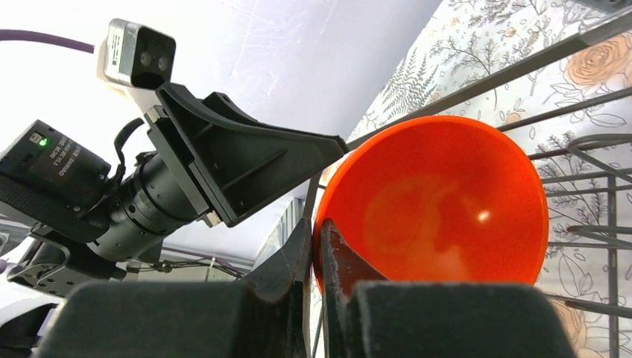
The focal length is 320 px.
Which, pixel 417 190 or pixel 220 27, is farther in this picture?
pixel 220 27

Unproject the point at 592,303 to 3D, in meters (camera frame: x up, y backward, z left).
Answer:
(-0.070, -0.185, -0.158)

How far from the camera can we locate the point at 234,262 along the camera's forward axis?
0.847m

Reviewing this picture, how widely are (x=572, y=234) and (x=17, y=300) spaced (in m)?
0.457

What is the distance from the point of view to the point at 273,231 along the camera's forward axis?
2.633ft

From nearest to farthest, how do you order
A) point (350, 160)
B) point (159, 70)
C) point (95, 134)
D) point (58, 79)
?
1. point (350, 160)
2. point (159, 70)
3. point (58, 79)
4. point (95, 134)

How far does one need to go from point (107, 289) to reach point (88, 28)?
0.567 metres

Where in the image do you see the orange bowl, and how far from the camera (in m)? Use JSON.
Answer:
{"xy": [437, 201], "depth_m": 0.168}

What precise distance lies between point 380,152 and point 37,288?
30.9cm

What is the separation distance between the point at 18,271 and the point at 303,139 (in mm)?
266

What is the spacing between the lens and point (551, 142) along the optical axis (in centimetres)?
23.3

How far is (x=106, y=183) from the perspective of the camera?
238 mm

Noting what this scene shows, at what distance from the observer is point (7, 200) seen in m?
0.202

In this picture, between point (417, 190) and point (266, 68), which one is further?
point (266, 68)

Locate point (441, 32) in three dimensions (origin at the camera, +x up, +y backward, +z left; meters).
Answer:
(0.185, -0.395, -0.151)

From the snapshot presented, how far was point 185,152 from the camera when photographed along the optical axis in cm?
21.8

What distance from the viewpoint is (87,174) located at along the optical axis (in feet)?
0.742

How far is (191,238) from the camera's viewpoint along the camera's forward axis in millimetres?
798
